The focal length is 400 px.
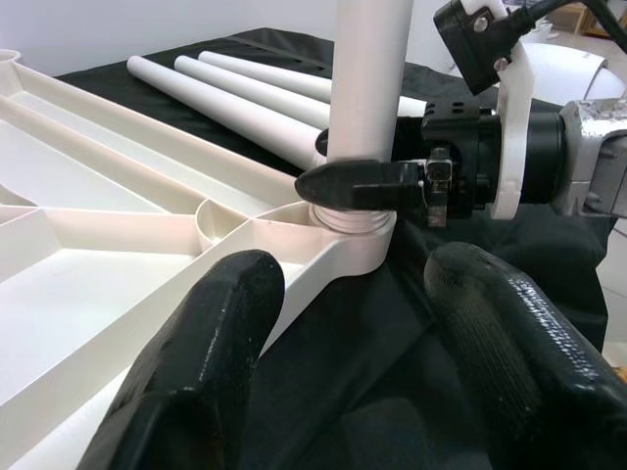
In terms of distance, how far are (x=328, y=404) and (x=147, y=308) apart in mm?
91

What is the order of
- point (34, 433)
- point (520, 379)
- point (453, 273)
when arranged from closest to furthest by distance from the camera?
1. point (520, 379)
2. point (453, 273)
3. point (34, 433)

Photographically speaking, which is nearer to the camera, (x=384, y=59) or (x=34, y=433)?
(x=34, y=433)

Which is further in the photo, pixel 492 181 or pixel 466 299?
pixel 492 181

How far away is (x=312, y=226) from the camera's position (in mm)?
215

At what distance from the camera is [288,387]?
0.615 ft

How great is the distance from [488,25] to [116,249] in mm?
221

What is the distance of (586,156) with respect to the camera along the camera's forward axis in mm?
169

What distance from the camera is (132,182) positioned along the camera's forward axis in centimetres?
27.4

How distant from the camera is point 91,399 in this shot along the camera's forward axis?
14.6 cm

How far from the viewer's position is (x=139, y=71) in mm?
440

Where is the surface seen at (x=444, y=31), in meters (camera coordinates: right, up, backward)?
(0.051, 0.081, -0.159)

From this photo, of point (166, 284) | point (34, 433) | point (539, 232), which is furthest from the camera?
point (539, 232)

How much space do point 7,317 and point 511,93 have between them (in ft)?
0.805

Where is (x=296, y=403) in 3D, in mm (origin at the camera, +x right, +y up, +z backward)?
(-9, -77, -181)

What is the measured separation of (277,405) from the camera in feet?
0.592

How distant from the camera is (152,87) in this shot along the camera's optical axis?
1.446 feet

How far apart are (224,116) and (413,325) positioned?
0.236m

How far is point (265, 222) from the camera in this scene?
0.209 metres

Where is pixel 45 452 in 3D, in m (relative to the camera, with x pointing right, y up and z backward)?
(-0.090, -0.073, -0.132)

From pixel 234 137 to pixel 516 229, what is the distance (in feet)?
0.785

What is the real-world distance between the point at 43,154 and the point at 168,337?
1.020 ft

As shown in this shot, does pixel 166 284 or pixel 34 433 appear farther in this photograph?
pixel 166 284
